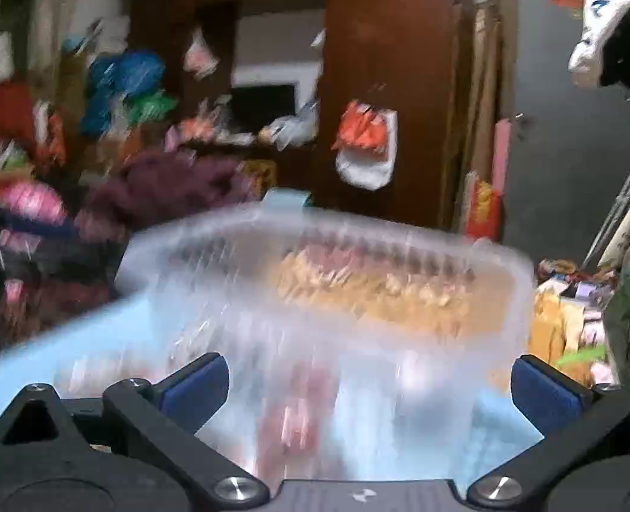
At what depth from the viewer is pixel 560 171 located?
2227 mm

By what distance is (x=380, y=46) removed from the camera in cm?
224.3

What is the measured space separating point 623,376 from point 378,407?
2.445ft

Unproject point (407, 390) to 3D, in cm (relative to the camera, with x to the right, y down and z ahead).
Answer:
(4.7, 6.9, 21.9)

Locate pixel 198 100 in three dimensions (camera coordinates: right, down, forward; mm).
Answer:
(-891, -1147, 3108)

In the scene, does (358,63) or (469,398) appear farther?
(358,63)

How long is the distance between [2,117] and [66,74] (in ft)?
2.742

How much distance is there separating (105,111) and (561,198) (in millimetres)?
3116

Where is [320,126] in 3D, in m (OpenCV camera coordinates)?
(0.025, -0.755, 2.545)

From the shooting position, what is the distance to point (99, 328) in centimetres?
45.4

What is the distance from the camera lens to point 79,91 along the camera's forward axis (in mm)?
2997

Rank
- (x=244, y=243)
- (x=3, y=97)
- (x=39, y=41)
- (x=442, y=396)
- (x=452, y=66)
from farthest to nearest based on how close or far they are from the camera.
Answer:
(x=39, y=41) → (x=3, y=97) → (x=452, y=66) → (x=244, y=243) → (x=442, y=396)

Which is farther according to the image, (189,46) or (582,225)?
(189,46)

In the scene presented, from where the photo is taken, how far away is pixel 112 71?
111.98 inches

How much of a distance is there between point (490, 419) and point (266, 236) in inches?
10.58

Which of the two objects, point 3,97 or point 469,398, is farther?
point 3,97

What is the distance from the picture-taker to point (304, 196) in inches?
103.79

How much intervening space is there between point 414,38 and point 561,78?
868 mm

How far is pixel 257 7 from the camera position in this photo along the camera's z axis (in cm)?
287.6

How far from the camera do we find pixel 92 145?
3000 millimetres

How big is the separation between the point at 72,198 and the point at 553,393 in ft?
6.396

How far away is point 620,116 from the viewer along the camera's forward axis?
1985 mm

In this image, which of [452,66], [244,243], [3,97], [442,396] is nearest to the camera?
[442,396]
